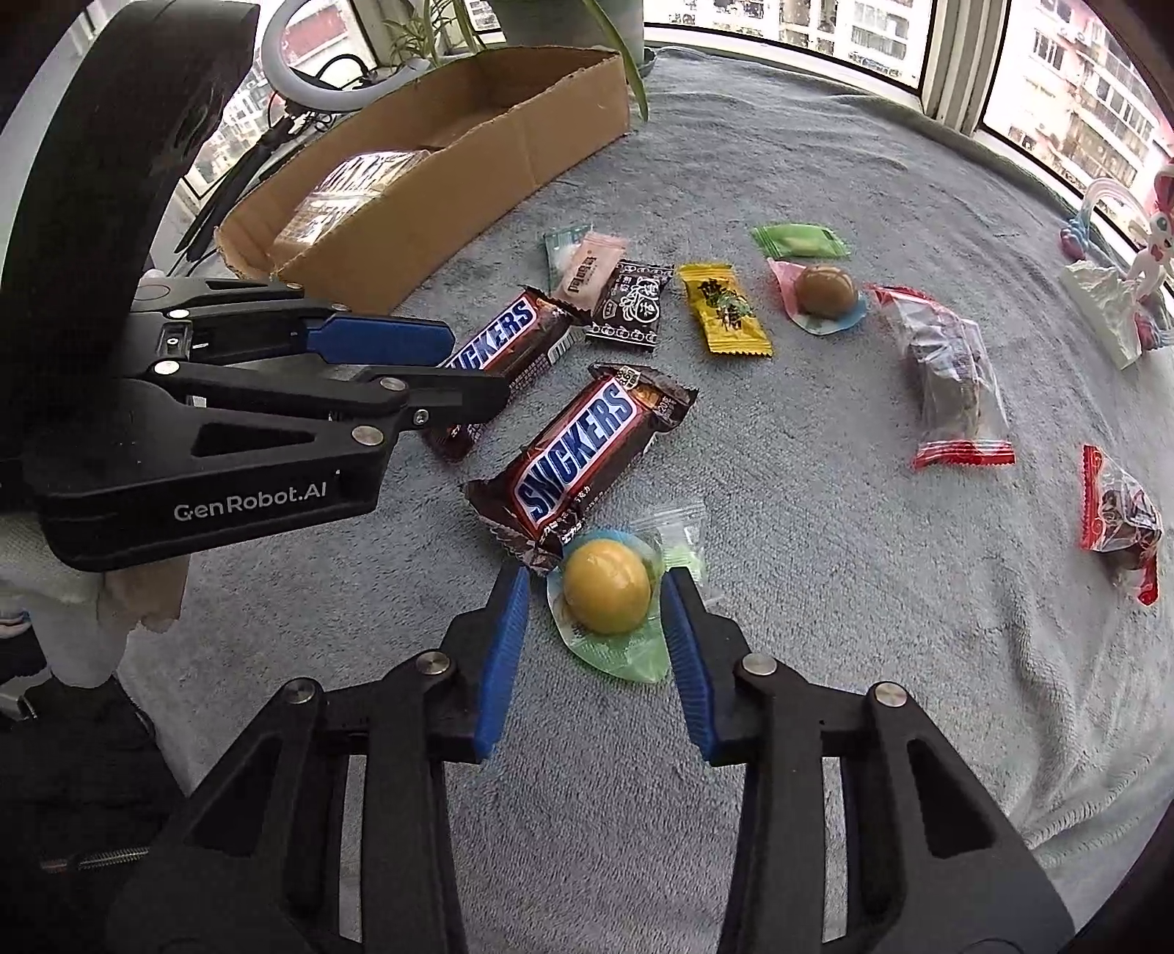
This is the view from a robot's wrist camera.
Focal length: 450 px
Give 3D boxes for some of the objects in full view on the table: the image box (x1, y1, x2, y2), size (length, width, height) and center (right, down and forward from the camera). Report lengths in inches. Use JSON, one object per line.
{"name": "round yellow candy", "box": [563, 539, 652, 636], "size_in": [1.0, 1.0, 0.6], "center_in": [0.3, 1.3, 5.3]}
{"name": "round brown candy", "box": [795, 265, 858, 319], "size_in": [1.0, 0.8, 0.6], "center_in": [4.0, -3.0, 6.4]}

